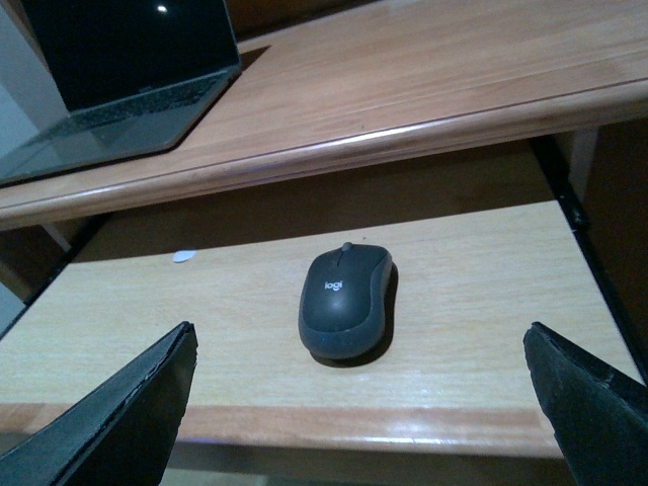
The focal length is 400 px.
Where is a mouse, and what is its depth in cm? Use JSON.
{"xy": [345, 300], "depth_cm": 23.5}
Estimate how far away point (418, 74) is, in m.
0.353
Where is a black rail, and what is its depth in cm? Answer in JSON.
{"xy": [571, 219], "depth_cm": 27.8}
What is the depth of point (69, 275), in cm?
40.9
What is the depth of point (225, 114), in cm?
41.7
